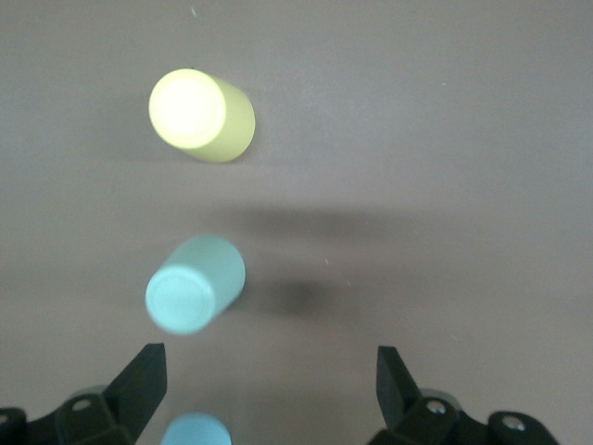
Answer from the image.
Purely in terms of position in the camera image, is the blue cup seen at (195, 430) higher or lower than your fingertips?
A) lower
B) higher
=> A
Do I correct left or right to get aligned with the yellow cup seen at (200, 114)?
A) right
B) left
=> B
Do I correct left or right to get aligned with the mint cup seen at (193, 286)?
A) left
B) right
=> A
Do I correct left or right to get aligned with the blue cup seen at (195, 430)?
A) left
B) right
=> A
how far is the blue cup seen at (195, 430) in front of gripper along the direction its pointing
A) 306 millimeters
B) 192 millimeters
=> B
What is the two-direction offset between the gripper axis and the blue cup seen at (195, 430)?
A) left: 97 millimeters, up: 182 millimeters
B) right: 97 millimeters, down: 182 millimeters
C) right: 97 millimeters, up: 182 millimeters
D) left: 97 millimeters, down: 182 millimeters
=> D
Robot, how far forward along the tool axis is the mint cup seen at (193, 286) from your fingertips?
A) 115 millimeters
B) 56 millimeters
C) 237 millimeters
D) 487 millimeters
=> A
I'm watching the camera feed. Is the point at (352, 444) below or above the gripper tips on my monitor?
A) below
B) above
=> A
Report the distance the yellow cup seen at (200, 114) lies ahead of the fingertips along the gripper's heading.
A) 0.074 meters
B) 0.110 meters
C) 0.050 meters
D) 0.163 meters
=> B
